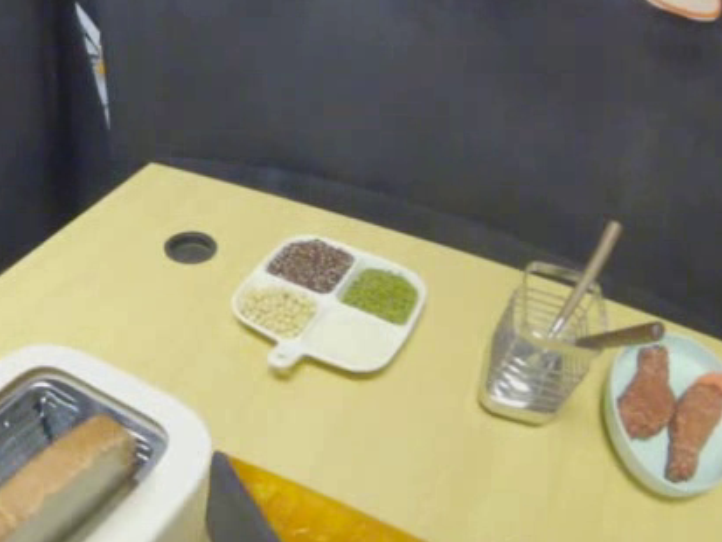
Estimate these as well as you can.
Input: Can you measure the spot at (252, 354) to the spot at (359, 273)?
A. 65.8 centimeters
B. 40.2 centimeters
C. 15.0 centimeters
D. 24.6 centimeters
Output: C.
Input: Can you measure the spot at (362, 373) to the spot at (366, 74)?
A. 23.8 centimeters
B. 40.2 centimeters
C. 14.0 centimeters
Output: B.
Input: Can you measure the spot at (361, 214) to the spot at (138, 191)?
A. 29.4 centimeters
B. 7.8 centimeters
C. 15.1 centimeters
D. 4.0 centimeters
Output: A.
